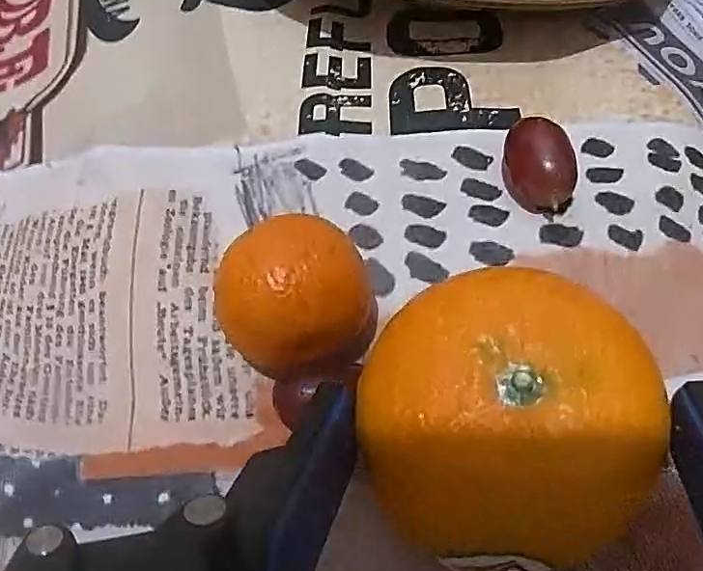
Along the camera's optical axis, how much farther is the spot at 92,132 than the spot at 315,329 (centimetres)? Number only.
=> 5.9
The spot at 255,381 further away than the spot at 516,280?
=> yes
What's the depth to the spot at 518,517 (centimetres)? Number only.
=> 9.2
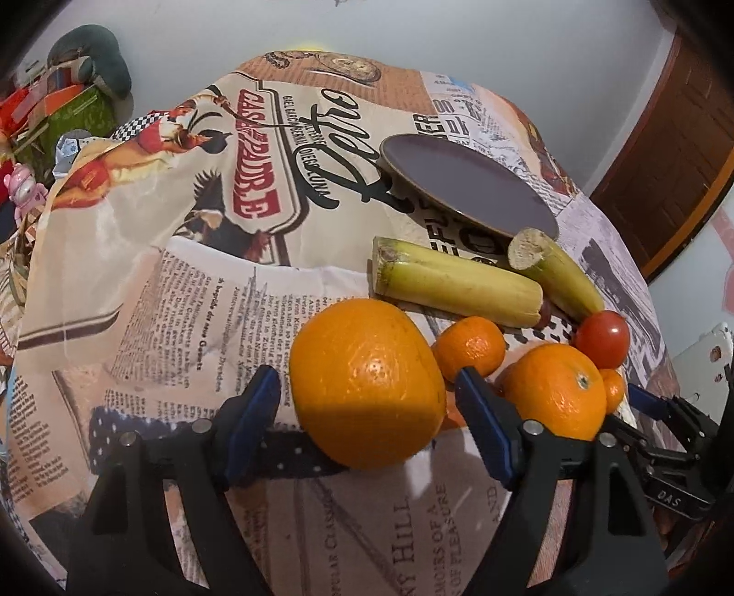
Along the camera's optical axis, how much farther is the spot at 441,96 than the spot at 336,160 (centimetres)? Number only.
=> 17.4
The spot at 298,377 further away than the spot at 345,250?
=> no
What's the depth to the spot at 193,181 (centimetres)? Number only.
=> 17.7
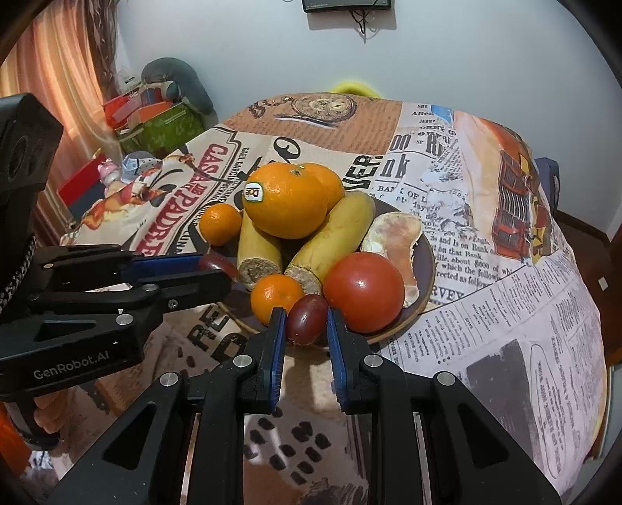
Along the camera's optical axis, how much farther is the spot at 155,141 than the spot at 269,344 (centimetres)? Number only.
=> 99.0
The spot at 130,238 further away than the spot at 178,152?
=> no
What's the depth to the spot at 407,221 (centimetres)? Number only.
=> 21.1
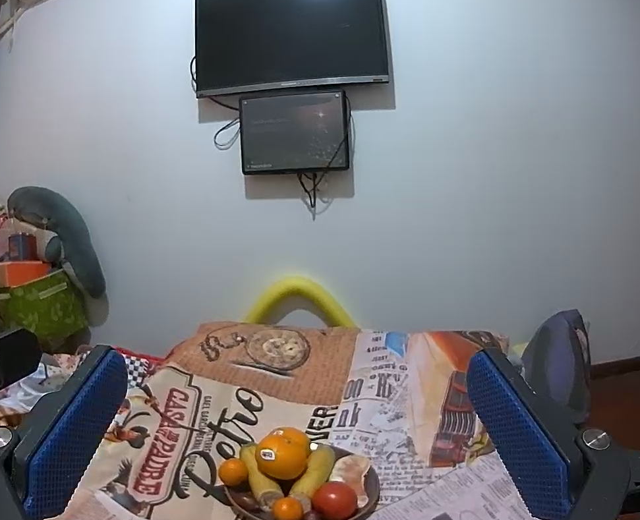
Along the camera's optical axis, how much farther is the spot at 352,482 than the spot at 86,391 (centimetres)? Number only.
=> 37.9
The spot at 334,396 further away than the spot at 170,89?
=> no
What's the depth to the spot at 182,66 (centimetres)? Number only.
=> 145.5
